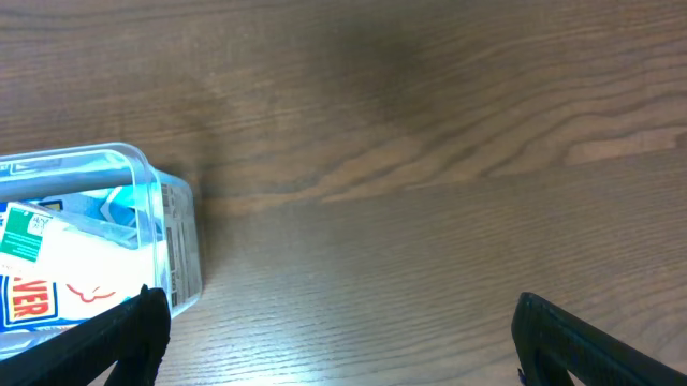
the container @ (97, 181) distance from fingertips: 0.265 meters
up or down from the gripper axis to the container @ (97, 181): down
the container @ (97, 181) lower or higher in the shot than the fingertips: higher
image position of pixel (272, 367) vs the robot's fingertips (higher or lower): lower
